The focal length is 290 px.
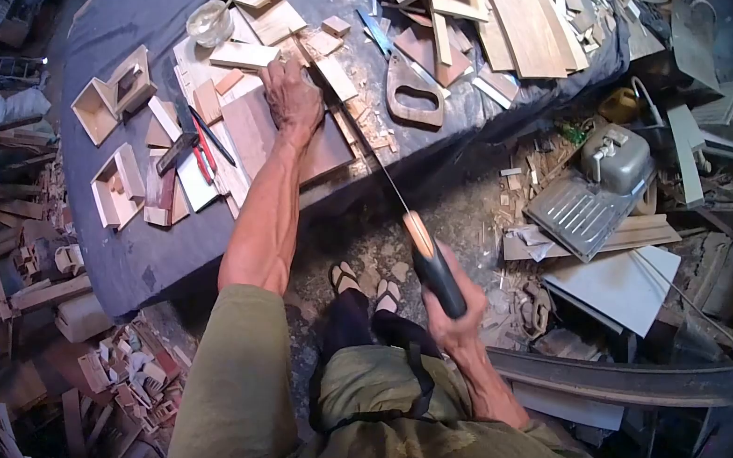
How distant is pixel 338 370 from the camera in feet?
1.734

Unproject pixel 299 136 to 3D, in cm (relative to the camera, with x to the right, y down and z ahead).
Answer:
(-8.8, -12.3, 35.9)

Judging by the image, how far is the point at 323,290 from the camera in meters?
1.269

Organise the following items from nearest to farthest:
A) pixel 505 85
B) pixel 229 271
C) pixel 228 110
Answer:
pixel 229 271 → pixel 228 110 → pixel 505 85

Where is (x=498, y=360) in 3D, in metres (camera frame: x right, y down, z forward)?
(0.644, 0.637, 1.181)

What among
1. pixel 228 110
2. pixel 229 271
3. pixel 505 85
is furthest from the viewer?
pixel 505 85

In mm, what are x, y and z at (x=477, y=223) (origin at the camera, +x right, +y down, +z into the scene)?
(519, -26, 1276)

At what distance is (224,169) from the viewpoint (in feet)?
1.410

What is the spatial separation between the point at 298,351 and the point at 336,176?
43.19 inches

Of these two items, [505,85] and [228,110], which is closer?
[228,110]

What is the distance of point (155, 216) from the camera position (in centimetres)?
42.8

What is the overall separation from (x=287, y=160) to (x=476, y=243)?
3.725 feet

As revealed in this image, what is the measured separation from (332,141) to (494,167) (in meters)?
1.078

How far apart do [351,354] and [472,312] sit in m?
0.345

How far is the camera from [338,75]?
40.8 cm

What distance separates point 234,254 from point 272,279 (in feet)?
0.144

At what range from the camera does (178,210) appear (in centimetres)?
44.5

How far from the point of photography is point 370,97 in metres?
0.461

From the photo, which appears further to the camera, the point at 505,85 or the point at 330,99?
the point at 505,85

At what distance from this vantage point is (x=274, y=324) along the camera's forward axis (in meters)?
0.214

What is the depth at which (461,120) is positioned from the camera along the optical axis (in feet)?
1.548

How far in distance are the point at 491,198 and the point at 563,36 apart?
2.936 feet

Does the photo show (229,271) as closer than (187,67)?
Yes
